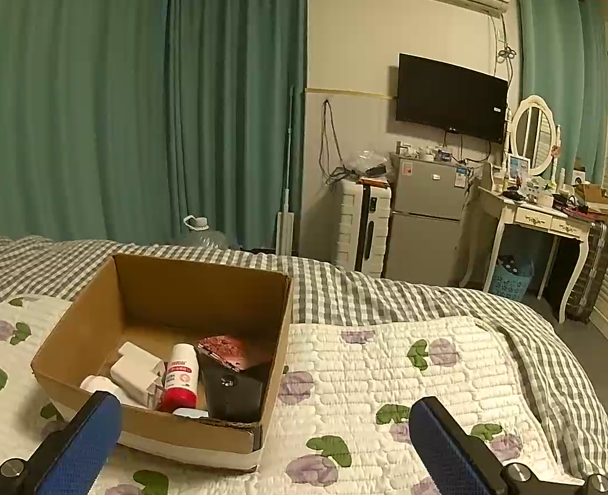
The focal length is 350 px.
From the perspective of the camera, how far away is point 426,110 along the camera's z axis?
190.9cm

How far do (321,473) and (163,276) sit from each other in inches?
10.93

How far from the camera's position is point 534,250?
2.023 m

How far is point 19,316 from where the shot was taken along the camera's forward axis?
374 millimetres

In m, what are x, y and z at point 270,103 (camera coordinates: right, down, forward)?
(-0.196, -0.937, 2.101)

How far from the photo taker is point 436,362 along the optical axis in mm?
392

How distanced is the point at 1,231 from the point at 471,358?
4.732 ft

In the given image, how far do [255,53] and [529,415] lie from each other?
7.494 feet

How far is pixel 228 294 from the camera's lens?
38.9 cm

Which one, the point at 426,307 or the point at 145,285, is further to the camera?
the point at 426,307

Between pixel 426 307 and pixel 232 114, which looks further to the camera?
pixel 232 114

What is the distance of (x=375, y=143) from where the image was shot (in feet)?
6.786

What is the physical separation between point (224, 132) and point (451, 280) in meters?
1.789

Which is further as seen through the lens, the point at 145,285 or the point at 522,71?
the point at 522,71

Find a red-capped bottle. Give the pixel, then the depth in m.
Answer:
(181, 376), 0.322 m

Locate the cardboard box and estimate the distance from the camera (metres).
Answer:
(88, 328), 0.319 metres

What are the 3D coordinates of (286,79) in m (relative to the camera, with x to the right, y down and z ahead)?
(-0.091, -1.091, 2.061)

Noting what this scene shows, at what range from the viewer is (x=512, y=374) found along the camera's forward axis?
0.363 metres

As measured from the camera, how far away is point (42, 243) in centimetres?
64.8
